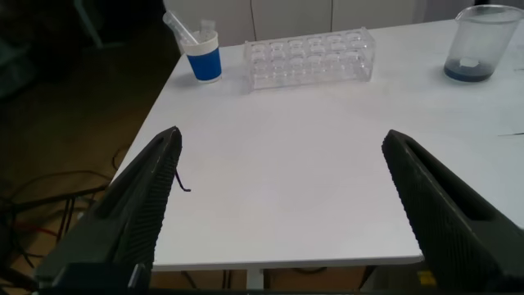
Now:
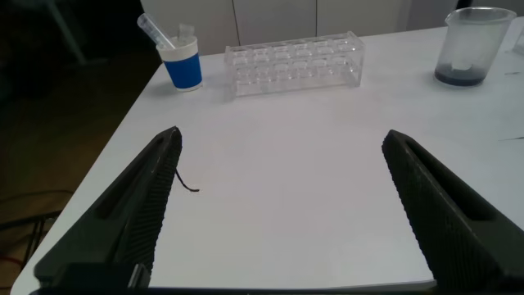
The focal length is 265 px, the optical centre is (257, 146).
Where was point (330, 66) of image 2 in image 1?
[342, 62]
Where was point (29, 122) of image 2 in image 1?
[52, 105]
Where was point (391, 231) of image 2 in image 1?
[389, 215]
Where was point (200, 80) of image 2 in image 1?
[219, 73]
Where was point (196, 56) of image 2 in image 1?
[217, 50]
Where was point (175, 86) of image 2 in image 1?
[197, 78]
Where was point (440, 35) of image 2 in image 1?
[452, 30]
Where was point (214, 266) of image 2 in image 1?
[236, 240]
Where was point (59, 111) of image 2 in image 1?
[80, 95]
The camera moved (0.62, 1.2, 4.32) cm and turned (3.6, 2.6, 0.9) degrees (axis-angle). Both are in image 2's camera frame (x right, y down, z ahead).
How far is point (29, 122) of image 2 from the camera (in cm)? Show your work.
Match in image 1: (52, 105)
Lens distortion: small
Corrected for the turn = (52, 105) rotated by (-3.6, -2.6, -0.9) degrees = (33, 124)
Disparity in x = 33 - 29 = 4 px, too small to triangulate
Depth: about 218.6 cm
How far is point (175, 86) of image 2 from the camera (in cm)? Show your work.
Match in image 1: (197, 78)
Lens distortion: small
Corrected for the turn = (197, 78) rotated by (-3.6, -2.6, -0.9) degrees = (184, 96)
Disparity in y = 96 - 86 = 10 px
Pixels from centre = 96 - 146 = -50 px
Depth = (focal length * move down - pixels from centre * move ahead) / disparity = (265 * 1.2 - (-50) * 4.32) / 10 = (318 - (-216)) / 10 = 534 / 10 = 53.4 cm
